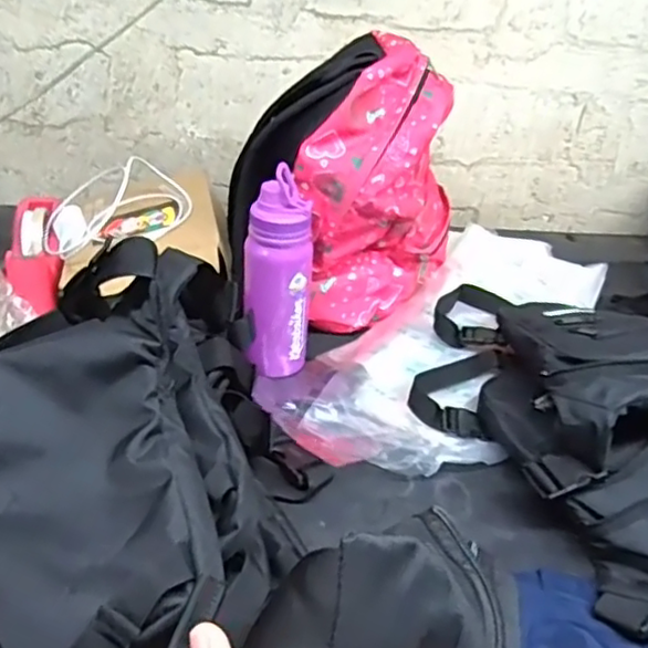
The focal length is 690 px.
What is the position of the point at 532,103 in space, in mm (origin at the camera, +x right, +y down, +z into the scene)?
(367, -388, 1215)

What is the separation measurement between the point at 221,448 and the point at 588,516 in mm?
349

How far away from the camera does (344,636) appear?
0.248m

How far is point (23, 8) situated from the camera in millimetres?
1094

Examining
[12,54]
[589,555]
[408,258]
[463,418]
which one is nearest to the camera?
[589,555]

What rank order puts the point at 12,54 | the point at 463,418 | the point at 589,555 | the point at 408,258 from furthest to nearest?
1. the point at 12,54
2. the point at 408,258
3. the point at 463,418
4. the point at 589,555

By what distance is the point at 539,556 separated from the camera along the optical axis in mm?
648

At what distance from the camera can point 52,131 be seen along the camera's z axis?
120.5cm

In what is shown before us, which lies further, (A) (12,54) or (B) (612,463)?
(A) (12,54)

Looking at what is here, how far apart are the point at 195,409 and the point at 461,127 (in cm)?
86.2

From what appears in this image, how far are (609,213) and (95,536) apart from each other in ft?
3.879

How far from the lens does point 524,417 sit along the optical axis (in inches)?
29.45

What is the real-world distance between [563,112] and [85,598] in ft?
3.723

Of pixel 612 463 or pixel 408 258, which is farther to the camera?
pixel 408 258

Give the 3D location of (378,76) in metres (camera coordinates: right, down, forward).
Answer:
(0.061, -0.277, 0.775)

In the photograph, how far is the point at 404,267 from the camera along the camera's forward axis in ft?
3.067

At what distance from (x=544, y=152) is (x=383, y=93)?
58.3 centimetres

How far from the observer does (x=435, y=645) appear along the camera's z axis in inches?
10.45

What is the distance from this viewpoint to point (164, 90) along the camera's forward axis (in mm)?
1173

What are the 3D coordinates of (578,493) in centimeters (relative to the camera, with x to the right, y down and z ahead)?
(24.1, 16.0, 65.2)

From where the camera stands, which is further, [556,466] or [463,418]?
[463,418]

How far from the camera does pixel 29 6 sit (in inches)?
43.02

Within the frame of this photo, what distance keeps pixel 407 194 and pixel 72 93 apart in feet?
2.177
